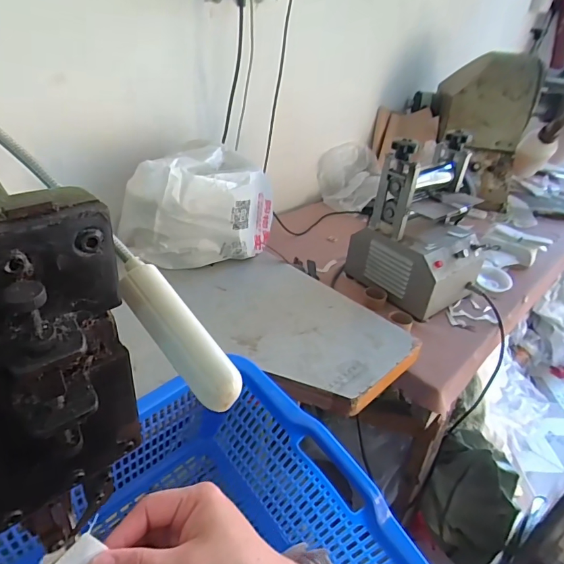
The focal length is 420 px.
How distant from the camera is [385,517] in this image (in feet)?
1.523

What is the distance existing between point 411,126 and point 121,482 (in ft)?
4.125

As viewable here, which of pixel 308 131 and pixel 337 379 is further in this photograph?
pixel 308 131

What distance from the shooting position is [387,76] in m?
1.259

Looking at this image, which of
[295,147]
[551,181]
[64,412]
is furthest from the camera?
[551,181]

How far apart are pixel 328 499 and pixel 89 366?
422mm

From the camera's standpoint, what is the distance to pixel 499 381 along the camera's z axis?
127.0 centimetres

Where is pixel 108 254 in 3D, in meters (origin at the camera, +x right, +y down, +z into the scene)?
(-0.070, -0.011, 0.171)

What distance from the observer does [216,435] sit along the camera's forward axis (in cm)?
61.5

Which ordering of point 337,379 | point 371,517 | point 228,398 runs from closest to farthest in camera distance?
1. point 228,398
2. point 371,517
3. point 337,379

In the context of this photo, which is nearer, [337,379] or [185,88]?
[337,379]

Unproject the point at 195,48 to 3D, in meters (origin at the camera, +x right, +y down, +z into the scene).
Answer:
(-0.161, -0.431, 0.779)

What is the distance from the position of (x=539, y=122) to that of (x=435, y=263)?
855 millimetres

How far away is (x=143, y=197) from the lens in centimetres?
67.1

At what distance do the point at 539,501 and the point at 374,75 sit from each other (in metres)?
1.154

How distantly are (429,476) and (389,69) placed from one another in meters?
1.112

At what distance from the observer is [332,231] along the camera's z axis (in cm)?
103.6

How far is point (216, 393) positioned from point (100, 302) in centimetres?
6.6

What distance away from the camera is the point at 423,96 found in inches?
50.99

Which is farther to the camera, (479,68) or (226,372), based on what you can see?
(479,68)

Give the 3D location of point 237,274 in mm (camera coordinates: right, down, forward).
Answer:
(-82, -15, 770)

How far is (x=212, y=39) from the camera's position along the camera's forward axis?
31.28 inches

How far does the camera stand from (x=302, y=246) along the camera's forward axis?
995 mm
